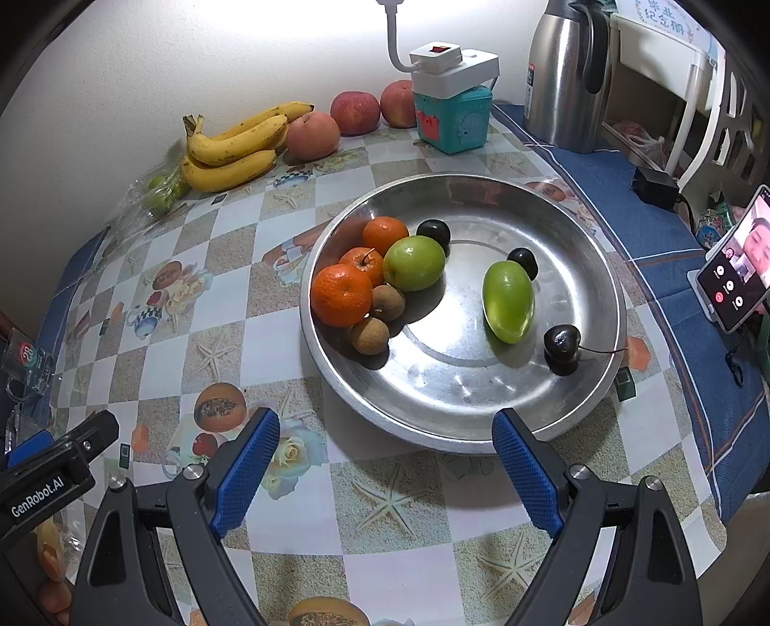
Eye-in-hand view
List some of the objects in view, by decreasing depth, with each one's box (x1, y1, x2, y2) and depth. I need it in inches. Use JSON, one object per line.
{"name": "green fruit", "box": [171, 177, 190, 199], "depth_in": 14.2}
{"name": "red apple", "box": [330, 91, 380, 136], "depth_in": 13.0}
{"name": "yellow banana", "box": [180, 150, 277, 192], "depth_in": 13.0}
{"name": "red apple", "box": [380, 79, 417, 128], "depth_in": 12.9}
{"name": "yellow banana", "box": [213, 102, 314, 141], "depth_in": 12.8}
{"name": "yellow banana", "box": [184, 115, 287, 166], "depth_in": 12.1}
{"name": "red apple", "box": [286, 111, 340, 161], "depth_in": 12.0}
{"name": "teal plastic box", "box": [414, 86, 492, 154], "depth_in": 10.7}
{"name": "dark cherry", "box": [416, 219, 451, 256], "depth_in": 8.8}
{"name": "dark cherry", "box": [507, 248, 539, 281], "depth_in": 7.8}
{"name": "green fruit", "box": [384, 235, 445, 291], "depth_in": 7.6}
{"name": "round metal tray", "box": [300, 173, 626, 454], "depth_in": 7.5}
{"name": "brown longan", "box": [350, 316, 389, 355], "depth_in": 7.4}
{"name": "red apple", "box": [192, 432, 218, 458], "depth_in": 7.3}
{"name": "green fruit", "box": [482, 261, 535, 344], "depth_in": 6.8}
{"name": "dark cherry", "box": [543, 324, 581, 376], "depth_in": 6.7}

